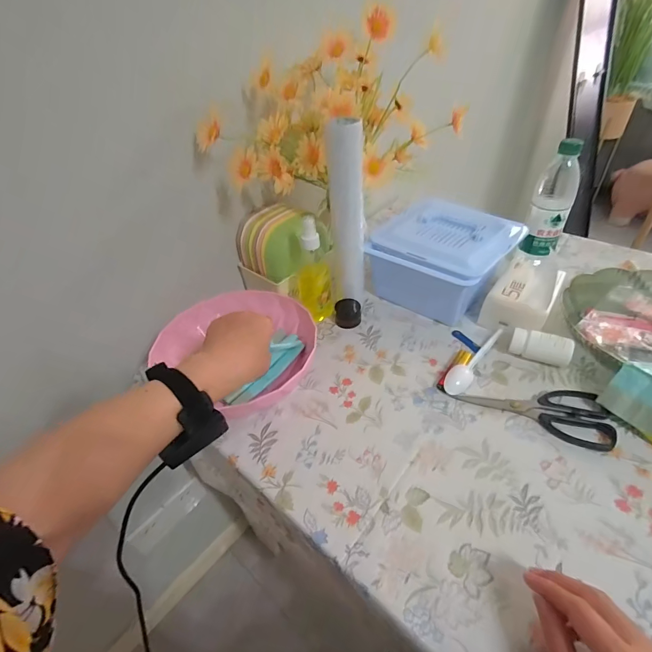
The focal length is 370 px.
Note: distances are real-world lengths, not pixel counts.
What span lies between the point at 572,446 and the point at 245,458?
0.40 metres

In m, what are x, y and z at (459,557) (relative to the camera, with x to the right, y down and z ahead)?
(0.132, 0.229, 0.363)

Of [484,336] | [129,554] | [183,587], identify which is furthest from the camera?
[183,587]

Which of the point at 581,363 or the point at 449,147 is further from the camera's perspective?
the point at 449,147

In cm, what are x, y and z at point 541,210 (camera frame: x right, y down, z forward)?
(37.8, -20.3, 64.4)

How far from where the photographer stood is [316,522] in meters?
0.40

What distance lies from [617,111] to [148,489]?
2845mm

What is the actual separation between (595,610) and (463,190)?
4.916ft

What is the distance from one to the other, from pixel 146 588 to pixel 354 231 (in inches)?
35.20

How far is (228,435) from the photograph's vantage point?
48.6 cm

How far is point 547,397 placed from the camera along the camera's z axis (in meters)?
0.49

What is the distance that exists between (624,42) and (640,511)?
2.70 metres

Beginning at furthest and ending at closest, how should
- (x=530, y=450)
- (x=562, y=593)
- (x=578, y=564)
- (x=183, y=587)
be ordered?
1. (x=183, y=587)
2. (x=530, y=450)
3. (x=578, y=564)
4. (x=562, y=593)

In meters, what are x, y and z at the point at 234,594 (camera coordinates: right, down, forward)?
(-0.247, 0.725, 0.991)

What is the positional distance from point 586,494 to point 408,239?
426mm

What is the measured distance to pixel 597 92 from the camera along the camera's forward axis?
1597mm

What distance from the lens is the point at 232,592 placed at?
0.99 meters

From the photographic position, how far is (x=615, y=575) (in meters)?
0.34

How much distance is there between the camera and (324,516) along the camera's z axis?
0.40 metres

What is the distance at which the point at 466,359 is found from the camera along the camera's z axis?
1.801ft

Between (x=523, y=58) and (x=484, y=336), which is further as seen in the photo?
(x=523, y=58)

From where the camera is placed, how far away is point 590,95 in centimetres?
158.5

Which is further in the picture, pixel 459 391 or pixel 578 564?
pixel 459 391
